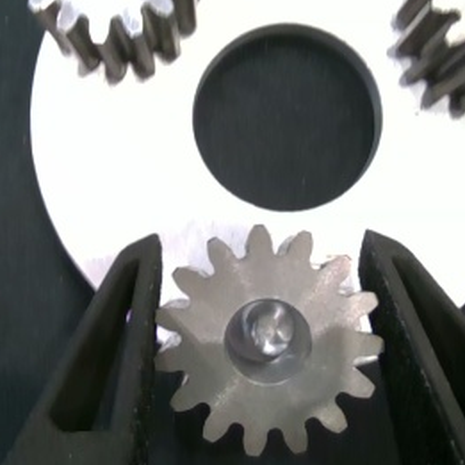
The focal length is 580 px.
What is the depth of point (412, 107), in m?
0.152
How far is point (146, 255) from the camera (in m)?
0.112
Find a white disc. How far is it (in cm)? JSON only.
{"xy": [440, 193], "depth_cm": 15.3}
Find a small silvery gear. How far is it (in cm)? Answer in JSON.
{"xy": [113, 6], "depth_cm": 12.6}
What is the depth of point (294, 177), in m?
0.159
